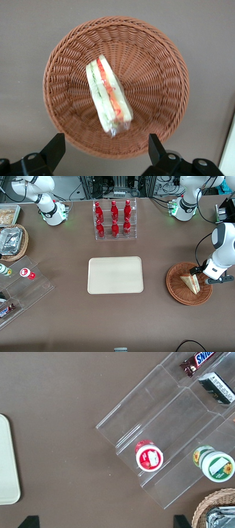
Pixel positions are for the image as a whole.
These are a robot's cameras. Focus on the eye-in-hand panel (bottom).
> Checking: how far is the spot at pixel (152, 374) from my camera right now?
About 0.585 meters.
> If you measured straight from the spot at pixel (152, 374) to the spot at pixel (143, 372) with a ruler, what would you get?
About 0.024 meters.
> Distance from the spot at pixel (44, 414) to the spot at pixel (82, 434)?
About 0.114 meters.
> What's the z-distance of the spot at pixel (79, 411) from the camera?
About 0.616 meters.
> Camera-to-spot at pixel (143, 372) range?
About 0.590 meters.
